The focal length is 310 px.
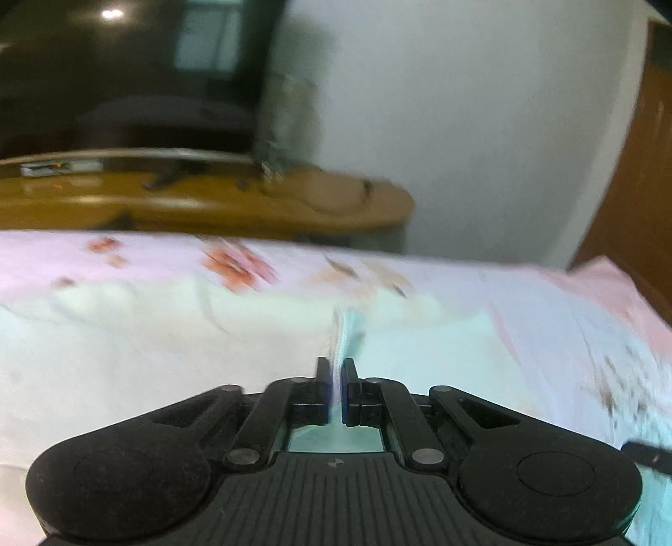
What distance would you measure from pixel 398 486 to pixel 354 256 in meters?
0.295

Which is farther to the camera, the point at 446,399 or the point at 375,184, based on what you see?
the point at 375,184

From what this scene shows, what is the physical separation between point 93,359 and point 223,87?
2.019 feet

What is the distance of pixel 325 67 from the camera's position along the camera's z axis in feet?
2.459

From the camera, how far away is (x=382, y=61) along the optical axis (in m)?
0.764

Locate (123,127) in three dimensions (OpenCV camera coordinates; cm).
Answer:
(-47.5, -36.4, 51.5)

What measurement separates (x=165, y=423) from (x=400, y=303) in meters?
0.228

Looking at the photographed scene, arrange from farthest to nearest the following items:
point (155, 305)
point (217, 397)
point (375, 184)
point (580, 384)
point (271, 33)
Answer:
point (375, 184), point (271, 33), point (580, 384), point (155, 305), point (217, 397)

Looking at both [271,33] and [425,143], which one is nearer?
[271,33]

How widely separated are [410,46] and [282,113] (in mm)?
472

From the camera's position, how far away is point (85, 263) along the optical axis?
21.2 centimetres

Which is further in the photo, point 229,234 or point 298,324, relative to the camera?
point 229,234

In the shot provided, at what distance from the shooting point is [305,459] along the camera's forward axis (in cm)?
6.1

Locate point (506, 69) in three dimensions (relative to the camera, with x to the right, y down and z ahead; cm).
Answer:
(60.8, -79.8, 81.1)

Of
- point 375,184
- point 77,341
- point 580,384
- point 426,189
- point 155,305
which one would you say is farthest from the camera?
point 426,189

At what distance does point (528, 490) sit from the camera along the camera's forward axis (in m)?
0.044

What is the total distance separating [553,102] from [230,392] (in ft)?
4.821

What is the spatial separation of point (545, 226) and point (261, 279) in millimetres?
1512

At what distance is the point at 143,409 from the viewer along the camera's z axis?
0.449 feet

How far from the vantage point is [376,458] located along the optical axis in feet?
0.202

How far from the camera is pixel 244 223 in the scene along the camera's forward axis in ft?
1.862

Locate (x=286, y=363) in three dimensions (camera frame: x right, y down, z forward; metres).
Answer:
(-0.032, 0.045, 0.193)

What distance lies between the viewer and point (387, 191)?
89.4cm
